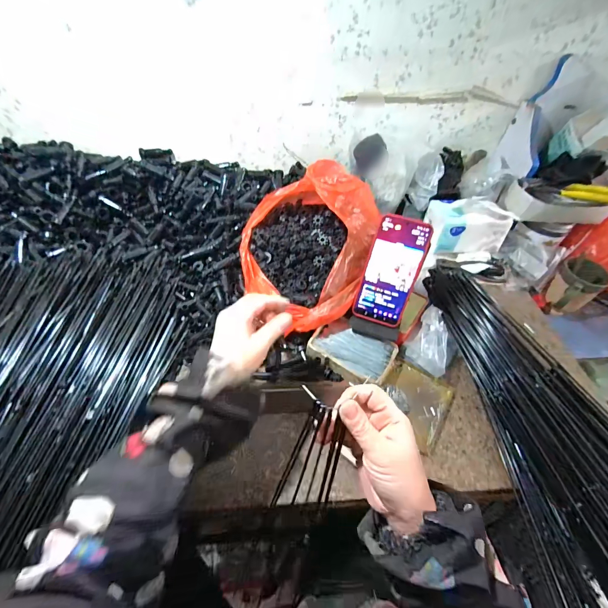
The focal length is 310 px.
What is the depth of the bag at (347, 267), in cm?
51.7
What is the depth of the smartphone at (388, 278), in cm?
46.9
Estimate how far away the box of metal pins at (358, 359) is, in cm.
49.8
